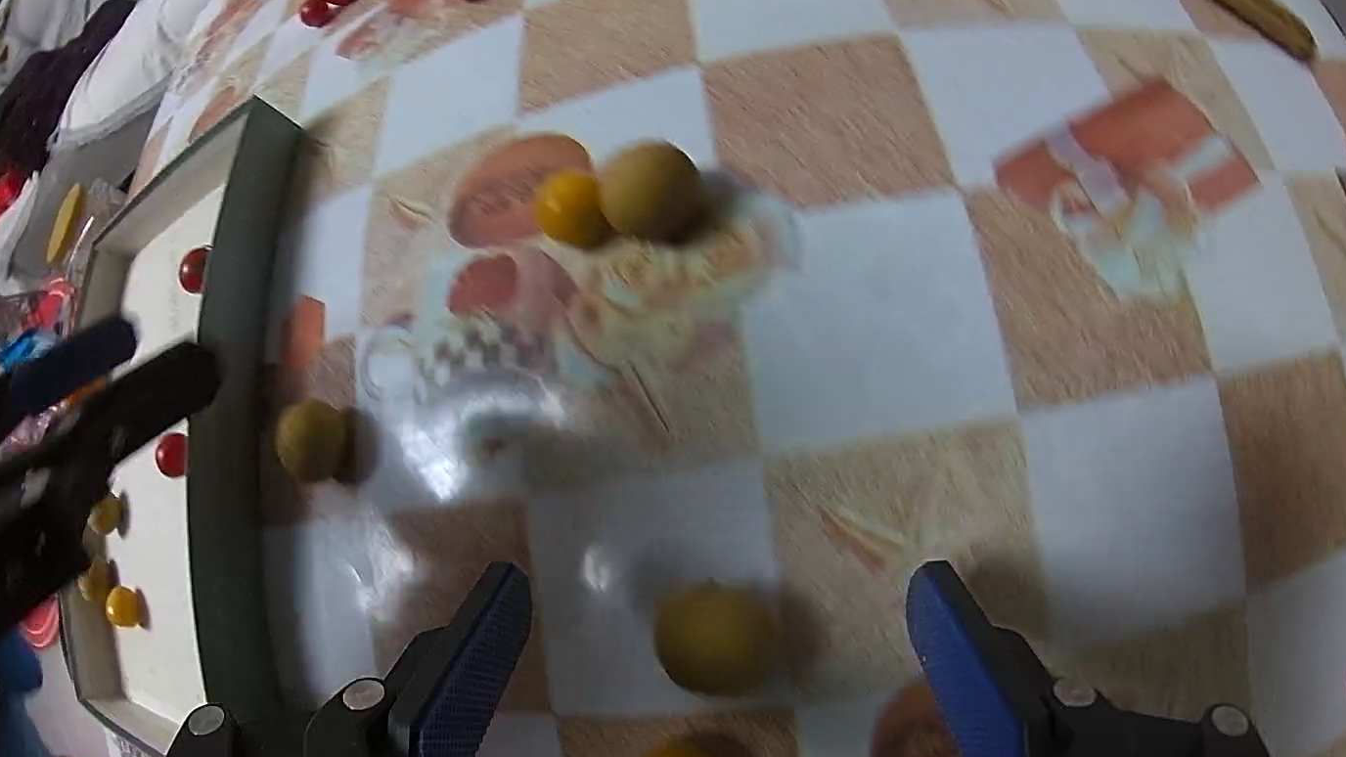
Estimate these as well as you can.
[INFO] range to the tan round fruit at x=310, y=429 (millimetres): 157
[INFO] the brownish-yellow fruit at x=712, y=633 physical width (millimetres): 27
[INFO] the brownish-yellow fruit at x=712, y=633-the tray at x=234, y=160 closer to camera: brownish-yellow fruit
